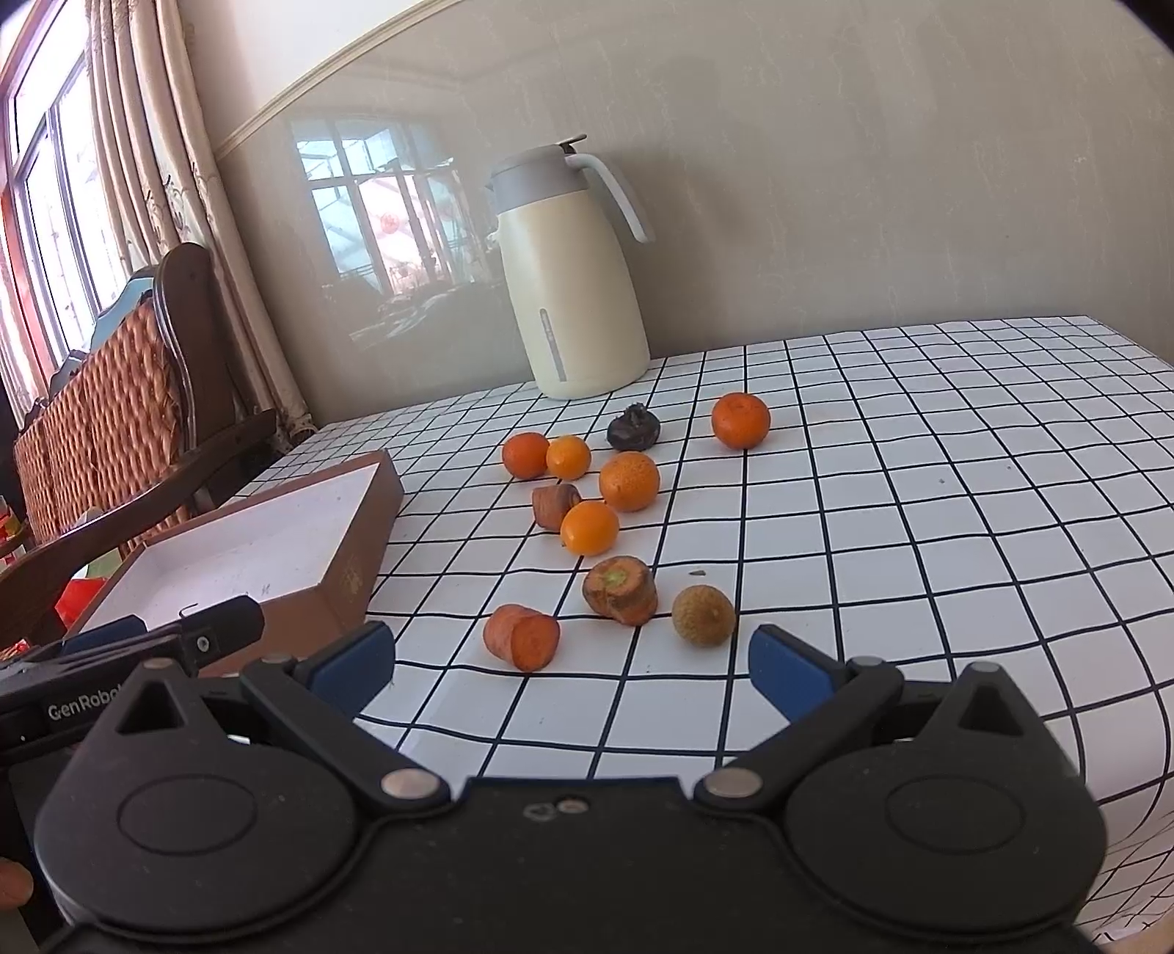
(1) What gripper opening do I need for the small brown fruit at 703,614?
A: 1.0 centimetres
B: 1.7 centimetres
C: 2.8 centimetres
Solution: C
(2) Compare the depth of the dark wrinkled fruit at 637,428 and the cream thermos jug at 569,279; which is closer to the camera?
A: the dark wrinkled fruit
B: the cream thermos jug
Solution: A
(3) Depth reading at the small brown fruit at 703,614?
A: 22.9 centimetres
B: 44.0 centimetres
Solution: A
